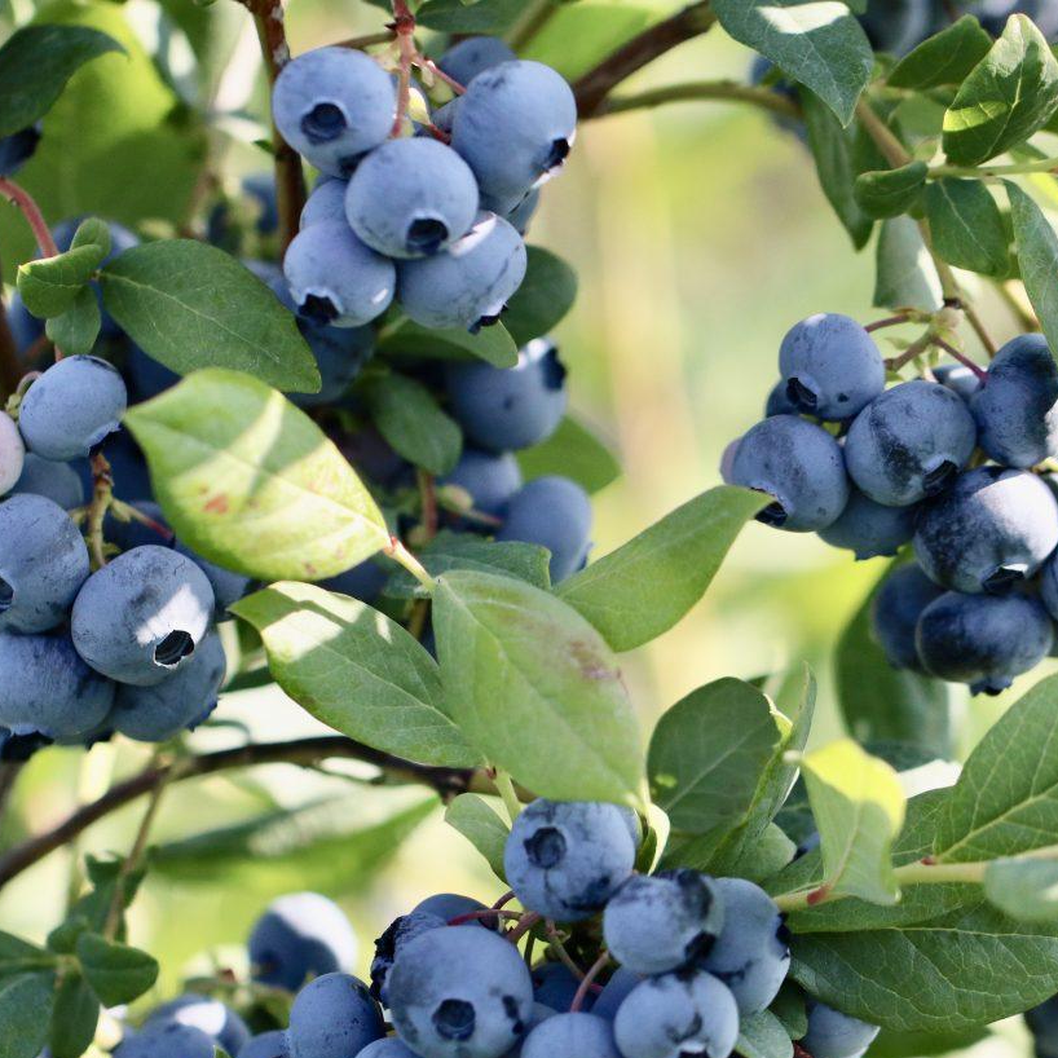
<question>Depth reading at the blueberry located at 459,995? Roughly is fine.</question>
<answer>Approximately 28 centimetres</answer>
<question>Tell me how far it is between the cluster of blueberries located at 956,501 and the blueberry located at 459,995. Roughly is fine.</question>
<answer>Approximately 8 centimetres</answer>
